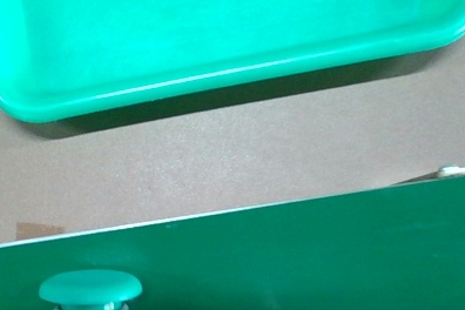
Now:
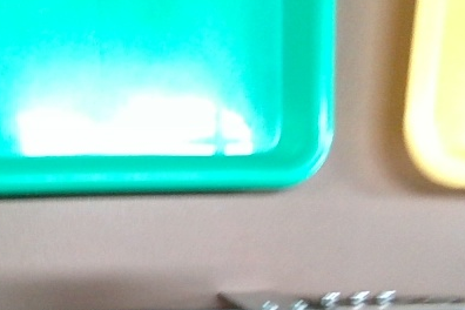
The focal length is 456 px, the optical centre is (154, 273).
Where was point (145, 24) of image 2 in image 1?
out of view
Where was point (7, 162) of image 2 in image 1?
[127, 79]
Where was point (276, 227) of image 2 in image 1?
[430, 106]
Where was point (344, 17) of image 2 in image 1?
out of view
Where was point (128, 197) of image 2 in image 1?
[256, 99]
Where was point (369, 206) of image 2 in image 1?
out of view
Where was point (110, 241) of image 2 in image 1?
[242, 149]
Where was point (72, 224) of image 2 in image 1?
[199, 137]
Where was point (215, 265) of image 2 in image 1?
[363, 160]
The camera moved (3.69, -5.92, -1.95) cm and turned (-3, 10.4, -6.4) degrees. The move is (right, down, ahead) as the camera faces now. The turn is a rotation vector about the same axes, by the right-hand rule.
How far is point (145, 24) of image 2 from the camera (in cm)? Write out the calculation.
Match in image 1: out of view, so can't triangulate
Depth by eye ≈ 25.7 cm
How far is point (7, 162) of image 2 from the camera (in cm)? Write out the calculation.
Match in image 1: (127, 79)
Lens distortion: small
Corrected for the turn = (127, 79) rotated by (3, -10.4, 6.4) degrees = (65, 38)
Shift in y = 38 - 162 = -124 px
Pixels from centre = 38 - 273 = -235 px
Depth = (focal length * move down - pixels from centre * move ahead) / shift = (456 * (-5.92) - (-235) * (-1.95)) / (-124) = (-2699.52 - 458.25) / (-124) = -3157.77 / (-124) = 25.5 cm
